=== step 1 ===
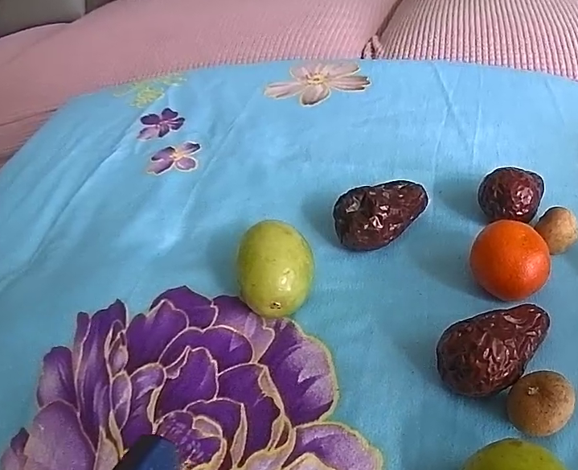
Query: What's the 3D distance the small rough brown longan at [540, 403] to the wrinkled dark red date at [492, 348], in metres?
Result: 0.03 m
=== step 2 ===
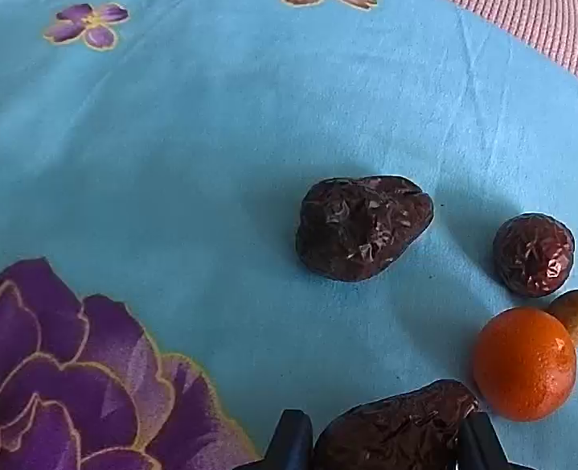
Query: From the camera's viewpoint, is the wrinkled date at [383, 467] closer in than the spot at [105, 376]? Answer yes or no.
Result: yes
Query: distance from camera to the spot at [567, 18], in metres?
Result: 0.37 m
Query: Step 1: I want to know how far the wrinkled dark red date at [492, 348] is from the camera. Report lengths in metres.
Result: 0.17 m
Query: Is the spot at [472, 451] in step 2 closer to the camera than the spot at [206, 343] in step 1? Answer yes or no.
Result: yes
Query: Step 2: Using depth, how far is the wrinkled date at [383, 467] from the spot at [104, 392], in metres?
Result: 0.08 m
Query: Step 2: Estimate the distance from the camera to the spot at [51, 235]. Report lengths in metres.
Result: 0.15 m
